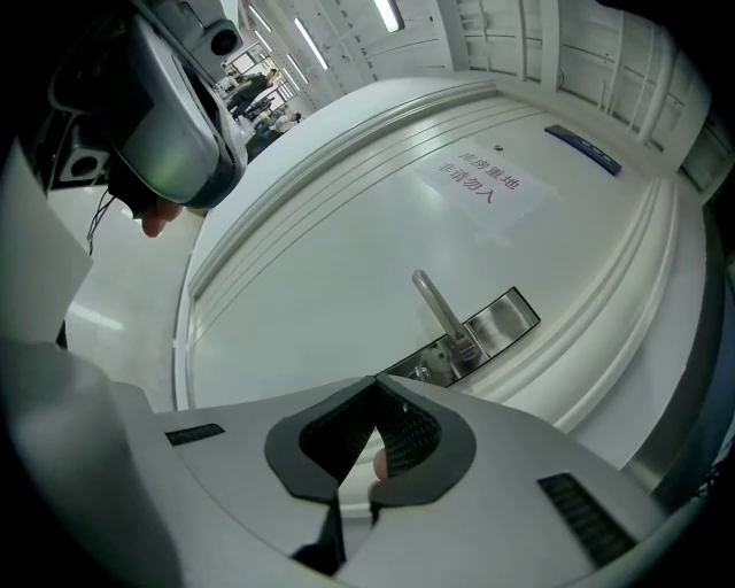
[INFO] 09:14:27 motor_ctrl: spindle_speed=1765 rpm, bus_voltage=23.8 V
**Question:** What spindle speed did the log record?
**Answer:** 1765 rpm

**Question:** How far away does the handle located at (x=439, y=307) sit from the point where this was shot? [millimetres] A rough figure will do. Leave out the unit.
**Answer:** 217

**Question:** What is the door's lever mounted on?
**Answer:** A shiny metal plate

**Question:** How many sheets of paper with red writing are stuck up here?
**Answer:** Just one

**Question:** Compared with the spot at (x=280, y=332), is the spot at (x=373, y=343) farther from the camera? Reply YES or NO.
**Answer:** NO

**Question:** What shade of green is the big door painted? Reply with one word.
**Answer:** White

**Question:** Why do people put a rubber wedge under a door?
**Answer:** It holds the door open so it doesn't swing shut.

**Question:** Give me the range from the camera to the spot at (x=531, y=260). [millimetres] A rough figure will do. Leave out the unit.
**Answer:** 233

